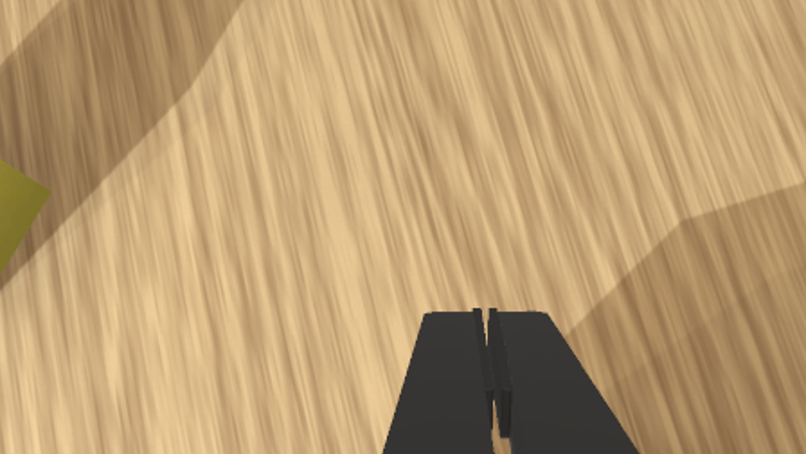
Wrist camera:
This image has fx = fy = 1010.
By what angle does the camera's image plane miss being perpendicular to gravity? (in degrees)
14

